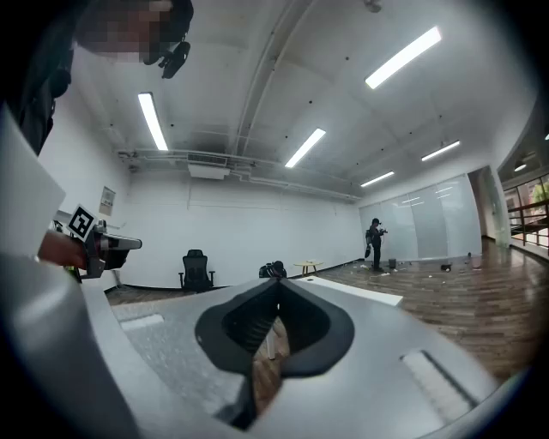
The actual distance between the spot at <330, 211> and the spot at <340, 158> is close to 2.0 meters.
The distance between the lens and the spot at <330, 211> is 4.8 meters.
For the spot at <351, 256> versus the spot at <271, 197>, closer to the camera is the spot at <271, 197>.
